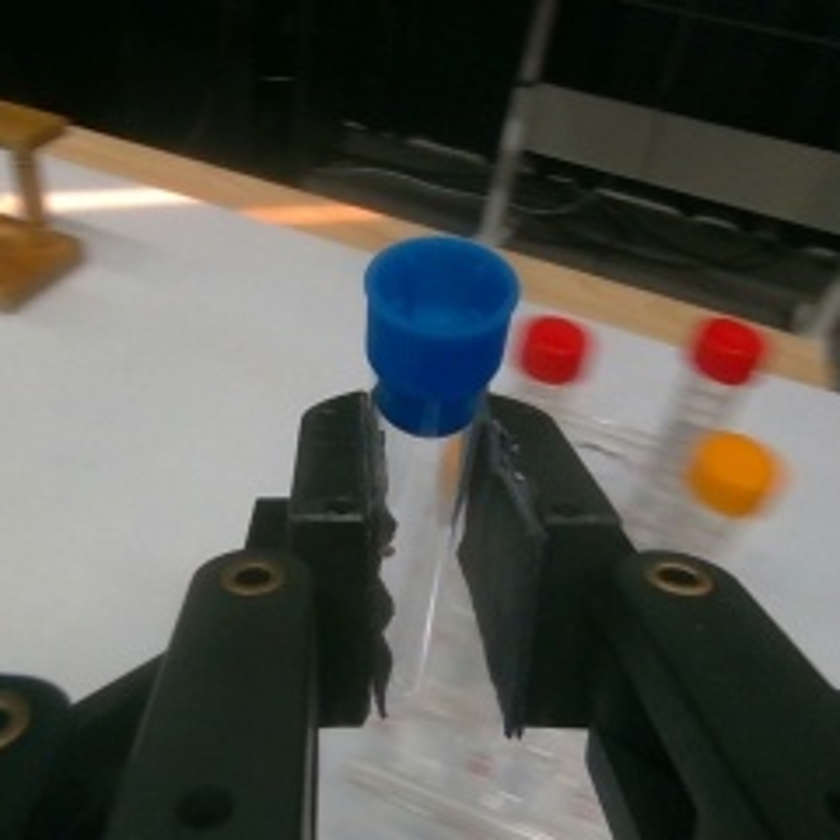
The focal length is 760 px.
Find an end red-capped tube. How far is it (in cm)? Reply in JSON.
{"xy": [729, 344], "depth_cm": 21.5}
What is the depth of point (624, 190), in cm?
209.4
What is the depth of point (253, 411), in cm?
36.5
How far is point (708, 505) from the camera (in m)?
0.185
